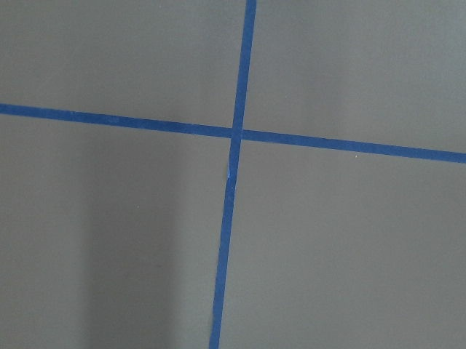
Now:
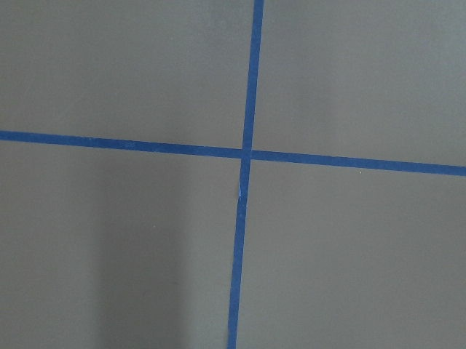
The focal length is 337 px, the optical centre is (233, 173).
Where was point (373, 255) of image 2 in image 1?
[366, 243]
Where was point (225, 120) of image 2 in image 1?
[215, 96]
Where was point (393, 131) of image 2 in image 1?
[393, 113]
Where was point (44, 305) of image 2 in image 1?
[23, 285]
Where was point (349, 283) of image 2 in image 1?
[340, 271]
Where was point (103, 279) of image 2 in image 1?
[84, 260]
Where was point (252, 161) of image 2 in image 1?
[242, 141]
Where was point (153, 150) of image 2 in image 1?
[139, 127]
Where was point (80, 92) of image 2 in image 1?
[61, 63]
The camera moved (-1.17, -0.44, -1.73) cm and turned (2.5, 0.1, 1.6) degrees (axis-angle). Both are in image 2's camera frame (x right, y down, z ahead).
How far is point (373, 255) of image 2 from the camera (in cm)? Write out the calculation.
Same point in image 1: (366, 243)
Lens distortion: small
Corrected for the turn = (366, 243) rotated by (-2.5, -0.1, -1.6) degrees = (369, 255)
Parallax in x = 369 - 373 = -4 px, too small to triangulate
Estimated depth ≈ 35.4 cm
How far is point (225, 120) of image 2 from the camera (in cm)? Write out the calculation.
Same point in image 1: (215, 96)
Lens distortion: small
Corrected for the turn = (215, 96) rotated by (-2.5, -0.1, -1.6) degrees = (213, 112)
Parallax in x = 213 - 225 = -12 px
Pixels from centre = 213 - 233 = -20 px
Depth = (focal length · move right - pixels from centre · move ahead) / parallax = (337 · (-1.17) - (-20) · (-1.73)) / (-12) = (-394.29 - 34.6) / (-12) = -428.89 / (-12) = 35.7 cm
